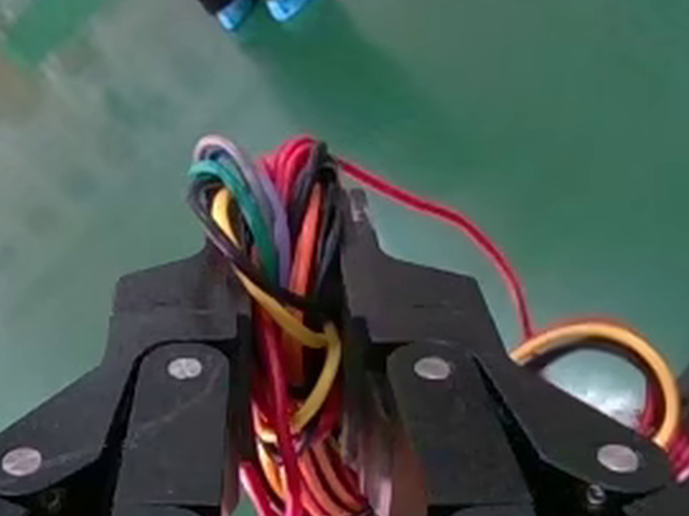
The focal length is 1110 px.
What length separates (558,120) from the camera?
204.8 centimetres

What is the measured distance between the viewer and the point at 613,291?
1.683 metres

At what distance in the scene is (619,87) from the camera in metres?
2.010

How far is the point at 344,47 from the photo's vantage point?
110.50 inches

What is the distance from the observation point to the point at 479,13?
8.200 feet

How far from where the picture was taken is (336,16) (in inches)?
116.64

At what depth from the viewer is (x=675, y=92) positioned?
6.258 ft
